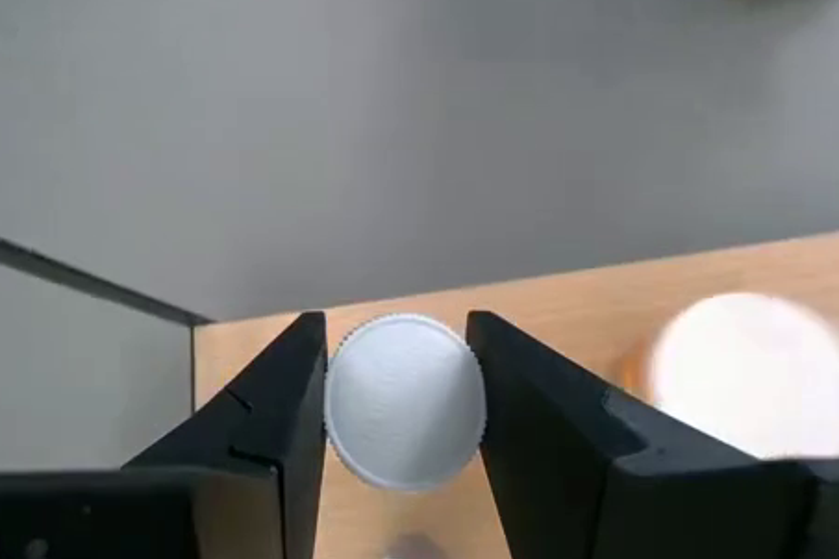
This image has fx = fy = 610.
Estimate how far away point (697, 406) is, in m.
0.146
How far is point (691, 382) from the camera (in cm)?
14.8
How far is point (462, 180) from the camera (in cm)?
28.8
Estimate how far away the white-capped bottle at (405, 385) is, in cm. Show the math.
True span: about 2.5 cm
Endpoints: (405, 313), (405, 491)
Span in pixels = 491 - 313 = 178 px
Depth = focal length * true span / span in pixels = 610 * 2.5 / 178 = 8.6 cm
